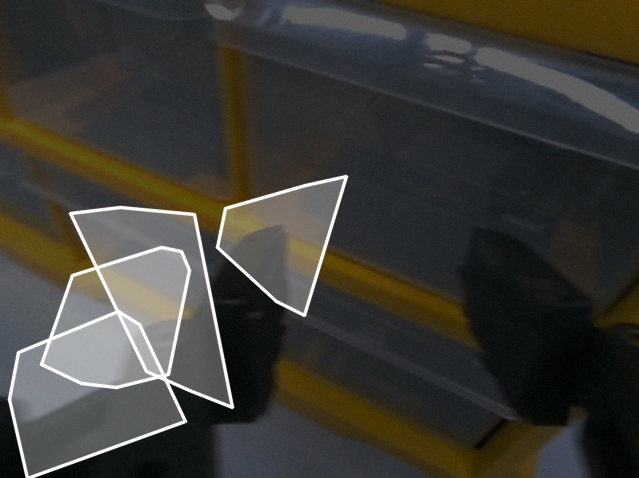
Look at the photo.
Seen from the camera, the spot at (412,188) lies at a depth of 11.9 centimeters.
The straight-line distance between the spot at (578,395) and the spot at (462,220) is 5.6 centimeters.
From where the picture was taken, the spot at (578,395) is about 7.2 centimeters away.
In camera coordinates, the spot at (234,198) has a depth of 15.5 centimeters.
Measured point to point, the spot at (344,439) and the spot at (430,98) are 18.6 centimeters apart.
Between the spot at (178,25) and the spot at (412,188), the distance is 7.9 centimeters.
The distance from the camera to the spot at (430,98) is 9.2 centimeters.
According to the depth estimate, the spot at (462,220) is 11.8 centimeters from the camera.
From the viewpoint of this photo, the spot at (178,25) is 12.1 centimeters away.
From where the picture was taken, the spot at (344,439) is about 22.2 centimeters away.
